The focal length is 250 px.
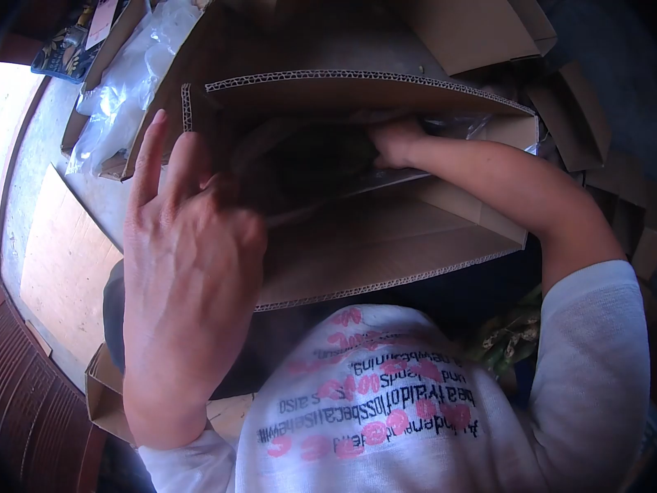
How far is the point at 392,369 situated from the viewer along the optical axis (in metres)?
0.197

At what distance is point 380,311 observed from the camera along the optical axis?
1.134ft

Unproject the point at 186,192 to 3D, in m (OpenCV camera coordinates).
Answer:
(-0.068, -0.026, 0.106)

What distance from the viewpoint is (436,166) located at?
0.255 meters

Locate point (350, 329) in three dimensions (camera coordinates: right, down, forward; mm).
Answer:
(29, 108, 316)

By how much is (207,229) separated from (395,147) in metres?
0.281

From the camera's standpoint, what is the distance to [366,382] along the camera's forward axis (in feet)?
0.666

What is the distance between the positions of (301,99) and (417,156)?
0.150m

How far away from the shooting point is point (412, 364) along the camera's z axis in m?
0.196

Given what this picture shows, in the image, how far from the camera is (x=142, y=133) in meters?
0.269

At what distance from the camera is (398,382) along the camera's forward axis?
0.181 m

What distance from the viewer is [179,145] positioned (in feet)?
0.344

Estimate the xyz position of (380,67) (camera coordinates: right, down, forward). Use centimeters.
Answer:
(13.6, -46.9, 53.0)

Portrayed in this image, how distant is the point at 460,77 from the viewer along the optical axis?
57.1 cm
